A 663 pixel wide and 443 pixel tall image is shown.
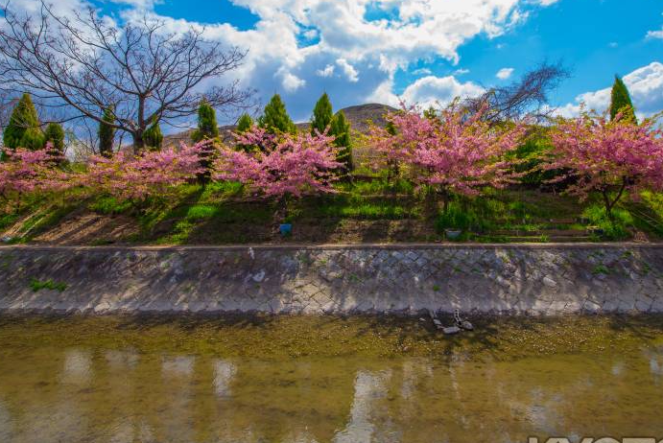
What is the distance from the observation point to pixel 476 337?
801cm

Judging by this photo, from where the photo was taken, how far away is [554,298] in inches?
369

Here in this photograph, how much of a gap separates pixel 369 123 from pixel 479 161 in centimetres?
518

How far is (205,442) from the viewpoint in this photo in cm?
520

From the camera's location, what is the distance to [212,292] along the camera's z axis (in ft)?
35.6

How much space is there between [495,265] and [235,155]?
30.0 ft

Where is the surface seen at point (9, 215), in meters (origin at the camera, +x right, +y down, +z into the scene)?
(-14.45, -0.43, 18.14)

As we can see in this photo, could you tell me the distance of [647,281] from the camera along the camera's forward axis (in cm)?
964

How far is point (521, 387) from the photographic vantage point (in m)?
5.98

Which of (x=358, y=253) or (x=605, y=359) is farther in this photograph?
(x=358, y=253)

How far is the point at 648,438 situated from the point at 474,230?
838 cm

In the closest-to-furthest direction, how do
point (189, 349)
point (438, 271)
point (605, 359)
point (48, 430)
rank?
1. point (48, 430)
2. point (605, 359)
3. point (189, 349)
4. point (438, 271)

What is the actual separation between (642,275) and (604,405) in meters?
6.50

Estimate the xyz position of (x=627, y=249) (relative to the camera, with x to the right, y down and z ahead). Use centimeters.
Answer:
(888, 83, 1056)

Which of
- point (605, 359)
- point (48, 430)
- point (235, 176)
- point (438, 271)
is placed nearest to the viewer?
point (48, 430)

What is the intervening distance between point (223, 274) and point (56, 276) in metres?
5.34

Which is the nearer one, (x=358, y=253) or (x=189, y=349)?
(x=189, y=349)

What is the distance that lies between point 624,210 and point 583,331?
7.85m

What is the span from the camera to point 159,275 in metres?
11.7

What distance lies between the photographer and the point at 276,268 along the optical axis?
1126cm

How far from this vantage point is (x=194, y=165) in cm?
1621

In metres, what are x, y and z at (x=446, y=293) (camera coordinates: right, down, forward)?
(3.07, 1.86, 9.81)

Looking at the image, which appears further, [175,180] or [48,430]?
[175,180]
